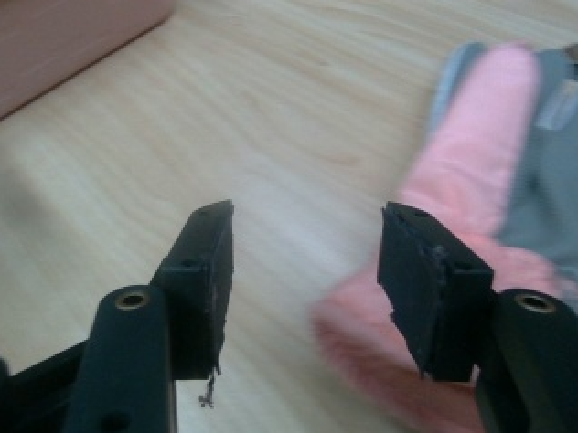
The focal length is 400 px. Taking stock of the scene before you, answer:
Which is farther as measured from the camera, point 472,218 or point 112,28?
point 112,28

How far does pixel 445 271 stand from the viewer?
0.075 m

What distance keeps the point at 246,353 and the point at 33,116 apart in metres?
0.242

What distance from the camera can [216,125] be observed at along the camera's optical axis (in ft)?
0.857

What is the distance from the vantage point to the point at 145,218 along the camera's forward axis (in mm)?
224

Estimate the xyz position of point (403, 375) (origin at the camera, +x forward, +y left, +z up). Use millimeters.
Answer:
(146, -41, -58)

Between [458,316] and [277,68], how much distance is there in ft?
0.827

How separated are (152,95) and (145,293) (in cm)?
24.9

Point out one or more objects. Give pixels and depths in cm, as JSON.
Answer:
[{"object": "cuff", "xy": [375, 349], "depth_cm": 13.8}]

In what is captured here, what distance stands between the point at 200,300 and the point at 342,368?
0.105 meters

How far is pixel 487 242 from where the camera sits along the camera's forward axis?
155 millimetres

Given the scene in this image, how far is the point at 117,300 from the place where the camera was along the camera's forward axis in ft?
0.220

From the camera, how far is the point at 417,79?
27.2 cm

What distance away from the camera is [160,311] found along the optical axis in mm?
65

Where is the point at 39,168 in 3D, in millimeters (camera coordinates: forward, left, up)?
(252, 165, 31)

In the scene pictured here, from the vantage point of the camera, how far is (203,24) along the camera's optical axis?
33.1cm

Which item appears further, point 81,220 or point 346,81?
point 346,81

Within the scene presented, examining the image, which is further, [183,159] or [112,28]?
[112,28]
